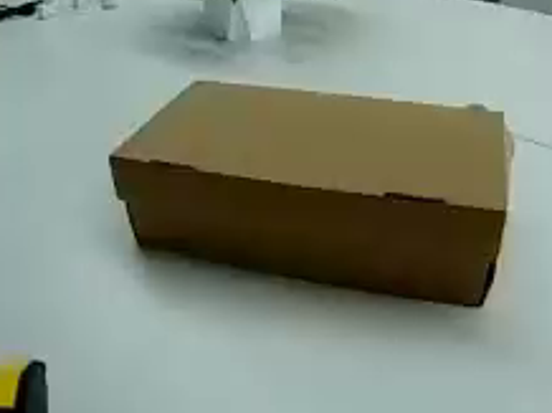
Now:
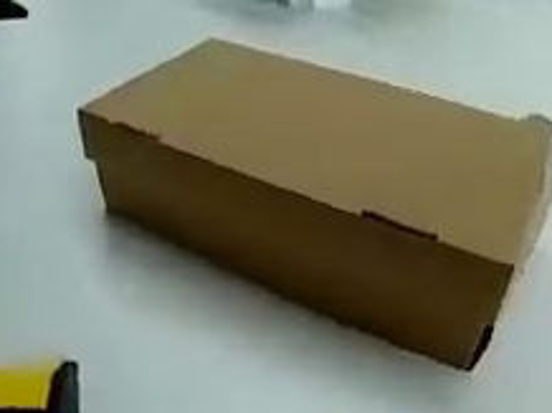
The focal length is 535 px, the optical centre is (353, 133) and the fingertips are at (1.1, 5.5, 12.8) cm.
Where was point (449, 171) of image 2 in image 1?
[435, 154]
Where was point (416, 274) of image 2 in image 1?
[425, 236]
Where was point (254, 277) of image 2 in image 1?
[282, 270]
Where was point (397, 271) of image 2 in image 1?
[408, 236]
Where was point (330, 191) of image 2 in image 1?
[350, 182]
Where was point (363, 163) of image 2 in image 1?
[367, 160]
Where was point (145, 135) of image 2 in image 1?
[179, 167]
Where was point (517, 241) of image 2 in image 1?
[503, 195]
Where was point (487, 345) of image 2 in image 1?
[492, 281]
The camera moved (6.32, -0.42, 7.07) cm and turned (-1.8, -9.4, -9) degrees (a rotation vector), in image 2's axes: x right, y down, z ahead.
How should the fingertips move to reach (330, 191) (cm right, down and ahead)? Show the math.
In image 1: (350, 182)
Lens distortion: small
With the camera's turn undone = (350, 182) rotated by (1.8, 9.4, 9) degrees = (432, 171)
Parallax in x = 432 - 330 = 102 px
Pixels from centre = 432 - 353 = 79 px
Depth = (focal length · move right - pixels from centre · move ahead) / parallax = (535 · 6.32 - 79 · 7.07) / 102 = (3381.2 - 558.53) / 102 = 2822.67 / 102 = 27.7 cm
Right of the camera = (x - centre x) · depth / focal length = (330 - 353) · 27.7 / 535 = -1.2 cm
Down from the camera = (y - centre y) · depth / focal length = (191 - 133) · 27.7 / 535 = 3.0 cm
From the fingertips = (right, down, depth) - fingertips = (-1.2, 3.0, 27.7) - (1.1, 5.5, 12.8) = (-2.3, -2.5, 14.9) cm
Between the fingers? no
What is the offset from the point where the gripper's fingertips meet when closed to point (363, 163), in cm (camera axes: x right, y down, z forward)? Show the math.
In image 1: (367, 160)
Lens distortion: small
With the camera's turn undone = (367, 160) rotated by (1.8, 9.4, 9) degrees = (452, 152)
Parallax in x = 452 - 363 = 89 px
Pixels from centre = 452 - 353 = 99 px
Depth = (focal length · move right - pixels from centre · move ahead) / parallax = (535 · 6.32 - 99 · 7.07) / 89 = (3381.2 - 699.93) / 89 = 2681.27 / 89 = 30.1 cm
Right of the camera = (x - centre x) · depth / focal length = (363 - 353) · 30.1 / 535 = 0.6 cm
Down from the camera = (y - centre y) · depth / focal length = (163 - 133) · 30.1 / 535 = 1.7 cm
From the fingertips = (right, down, depth) - fingertips = (0.6, 1.7, 30.1) - (1.1, 5.5, 12.8) = (-0.5, -3.8, 17.3) cm
Between the fingers? no
